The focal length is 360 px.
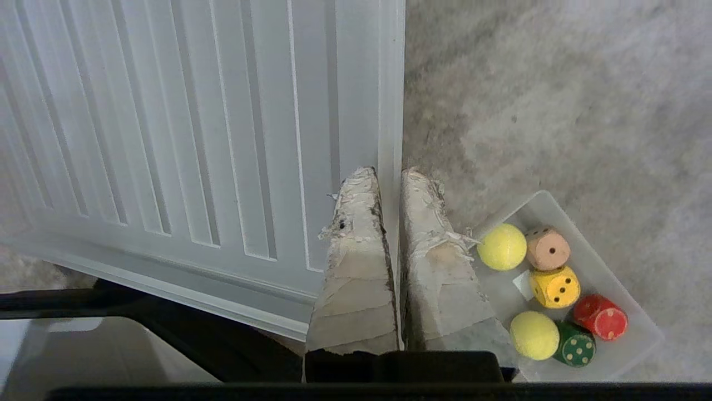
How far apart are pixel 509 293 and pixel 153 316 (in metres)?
0.46

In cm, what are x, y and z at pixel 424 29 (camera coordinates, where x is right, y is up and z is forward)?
(9.9, 24.9, 51.7)

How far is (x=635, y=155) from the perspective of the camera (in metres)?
0.51

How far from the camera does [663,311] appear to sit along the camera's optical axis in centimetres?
52.0

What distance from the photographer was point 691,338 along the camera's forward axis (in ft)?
1.70

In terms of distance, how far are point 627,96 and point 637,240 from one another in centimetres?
21.0

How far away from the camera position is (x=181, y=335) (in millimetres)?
311

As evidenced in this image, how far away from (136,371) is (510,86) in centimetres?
55.9

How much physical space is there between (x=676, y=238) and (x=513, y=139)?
0.910 feet

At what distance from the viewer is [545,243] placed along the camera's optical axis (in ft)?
1.54

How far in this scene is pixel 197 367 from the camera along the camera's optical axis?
0.31m

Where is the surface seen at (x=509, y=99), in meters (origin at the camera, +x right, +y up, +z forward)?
(0.222, 0.147, 0.516)

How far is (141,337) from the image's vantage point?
0.988ft

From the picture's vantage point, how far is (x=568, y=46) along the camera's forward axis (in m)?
0.51

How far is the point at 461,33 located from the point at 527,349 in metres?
0.44

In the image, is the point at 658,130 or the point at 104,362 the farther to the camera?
the point at 658,130

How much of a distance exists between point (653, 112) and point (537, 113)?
164 millimetres

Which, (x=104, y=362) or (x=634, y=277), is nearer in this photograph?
(x=104, y=362)

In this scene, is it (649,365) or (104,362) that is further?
(649,365)

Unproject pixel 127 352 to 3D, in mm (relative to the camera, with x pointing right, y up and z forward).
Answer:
(-196, -130, 305)

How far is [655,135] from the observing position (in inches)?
20.01
